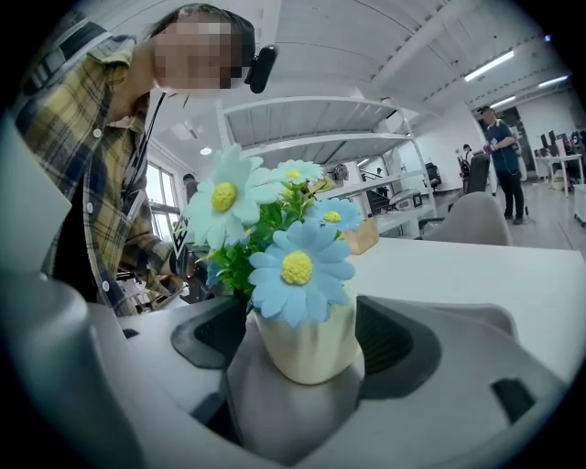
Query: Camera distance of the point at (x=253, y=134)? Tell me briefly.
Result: Along the camera's viewing axis, the point at (x=253, y=134) is 1.24m out.
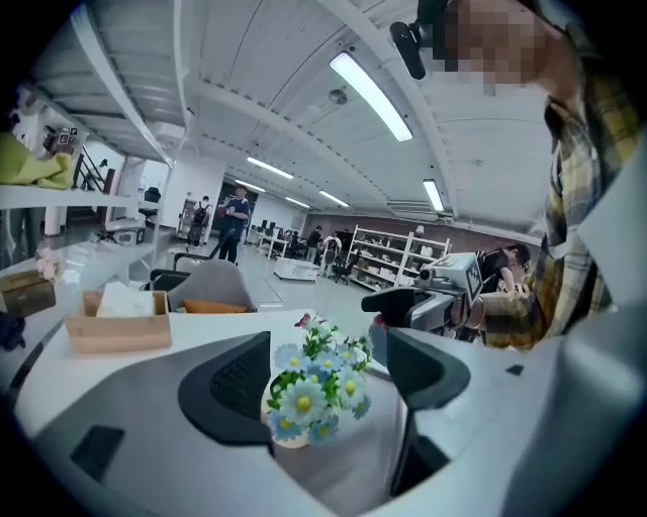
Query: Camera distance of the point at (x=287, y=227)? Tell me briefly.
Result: Along the camera's viewing axis, the point at (x=287, y=227) is 4.93m out.
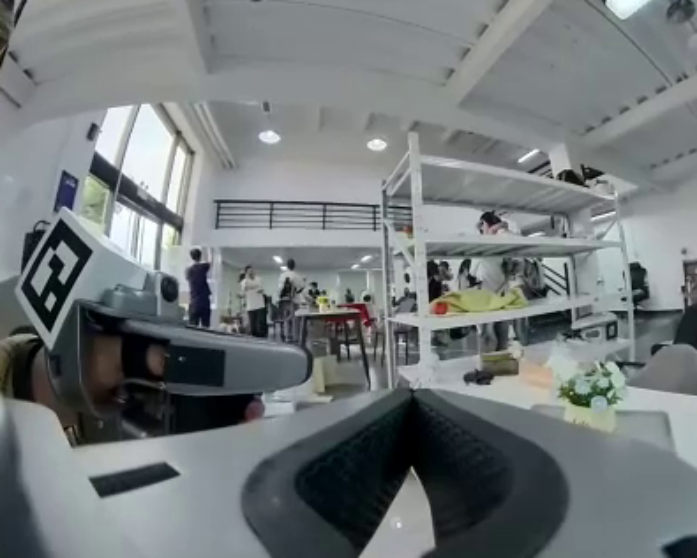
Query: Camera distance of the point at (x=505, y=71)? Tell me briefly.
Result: Along the camera's viewing axis, the point at (x=505, y=71) is 1.66m out.
